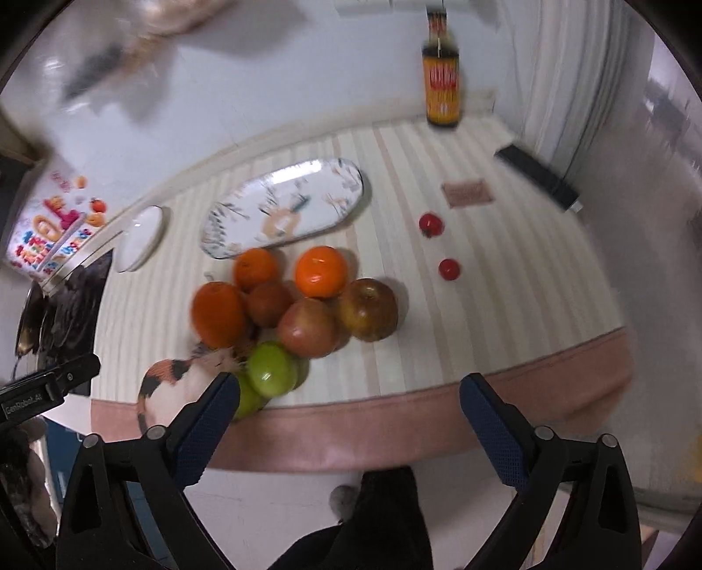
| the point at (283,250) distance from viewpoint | 15.0 in. |
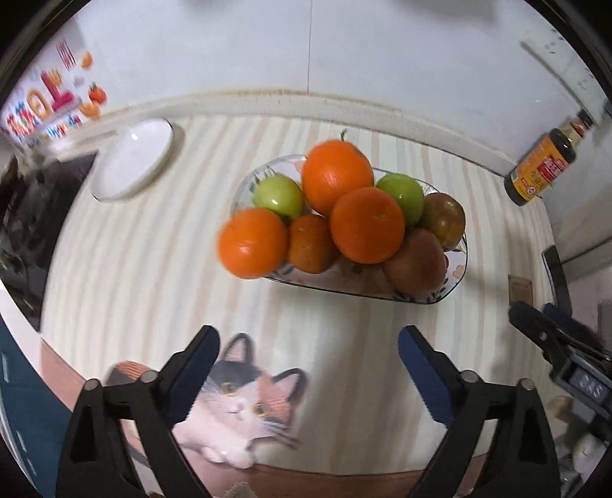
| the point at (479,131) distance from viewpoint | 10.5 in. |
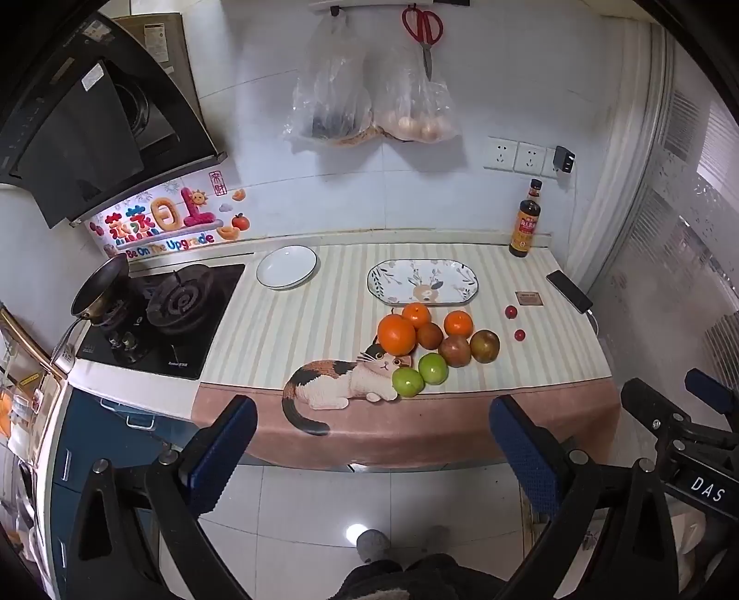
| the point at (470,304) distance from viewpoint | 26.1 in. |
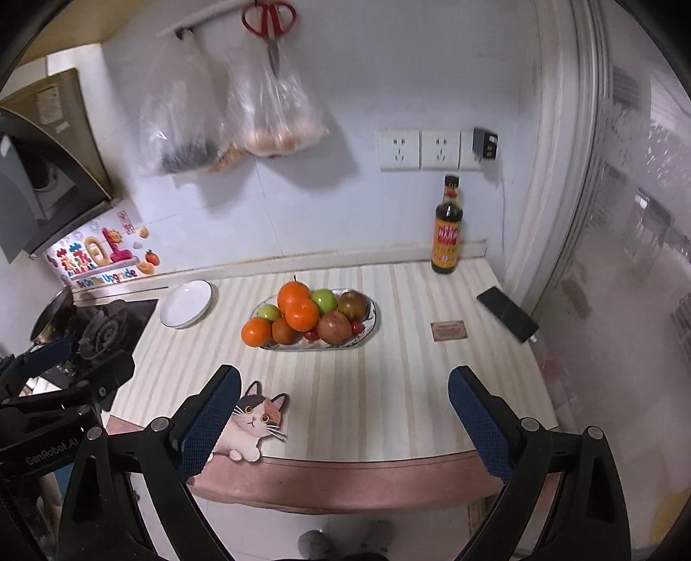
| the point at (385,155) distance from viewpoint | 19.6 in. |
